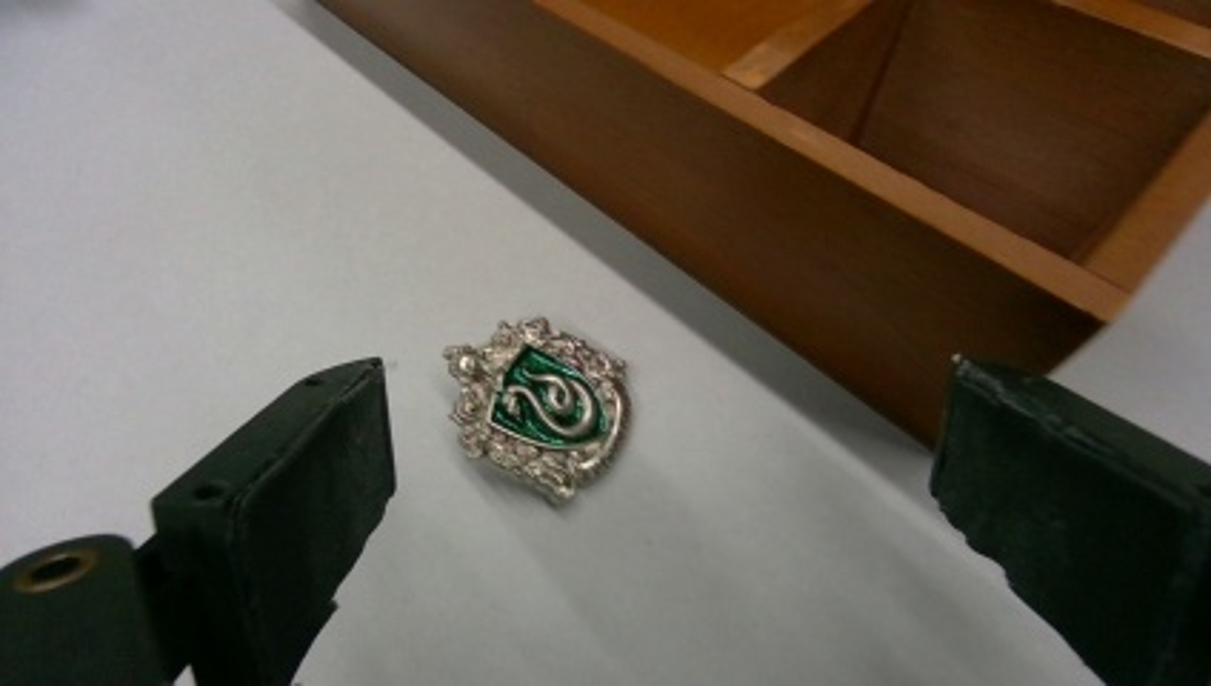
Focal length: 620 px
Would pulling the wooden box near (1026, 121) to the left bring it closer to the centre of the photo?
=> Yes
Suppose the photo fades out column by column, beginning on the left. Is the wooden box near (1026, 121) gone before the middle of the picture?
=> No
